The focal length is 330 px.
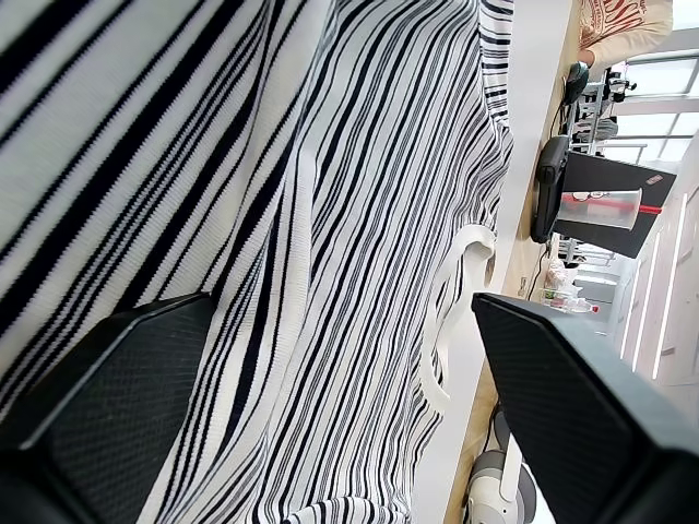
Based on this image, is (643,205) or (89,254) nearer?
(89,254)

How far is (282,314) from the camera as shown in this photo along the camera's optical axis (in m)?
0.11

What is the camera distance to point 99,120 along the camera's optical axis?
72 mm

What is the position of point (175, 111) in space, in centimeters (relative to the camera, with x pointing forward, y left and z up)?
(8.1, 4.2, 4.2)

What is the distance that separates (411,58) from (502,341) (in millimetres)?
132

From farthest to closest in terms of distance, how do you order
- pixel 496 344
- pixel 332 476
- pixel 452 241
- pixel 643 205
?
1. pixel 643 205
2. pixel 452 241
3. pixel 332 476
4. pixel 496 344

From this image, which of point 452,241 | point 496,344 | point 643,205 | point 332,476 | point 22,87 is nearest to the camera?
point 22,87

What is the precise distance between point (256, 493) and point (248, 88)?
0.14m

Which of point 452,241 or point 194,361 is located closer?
point 194,361

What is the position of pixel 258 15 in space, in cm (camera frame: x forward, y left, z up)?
(8.7, 2.3, 7.0)

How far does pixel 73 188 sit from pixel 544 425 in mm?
110

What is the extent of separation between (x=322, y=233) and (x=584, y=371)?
9.8cm

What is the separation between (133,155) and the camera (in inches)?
3.05

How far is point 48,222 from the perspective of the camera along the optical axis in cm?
6.9

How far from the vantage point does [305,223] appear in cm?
11.1

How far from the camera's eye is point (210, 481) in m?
0.11

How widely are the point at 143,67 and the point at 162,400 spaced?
7.6 centimetres

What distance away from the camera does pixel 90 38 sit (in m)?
0.07

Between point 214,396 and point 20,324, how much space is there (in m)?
0.05

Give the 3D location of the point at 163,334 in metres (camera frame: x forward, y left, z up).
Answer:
(0.074, 0.041, -0.012)

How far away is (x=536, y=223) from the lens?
0.59 meters

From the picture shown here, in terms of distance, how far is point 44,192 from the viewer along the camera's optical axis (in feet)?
0.22

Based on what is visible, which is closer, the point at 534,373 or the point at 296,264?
the point at 534,373
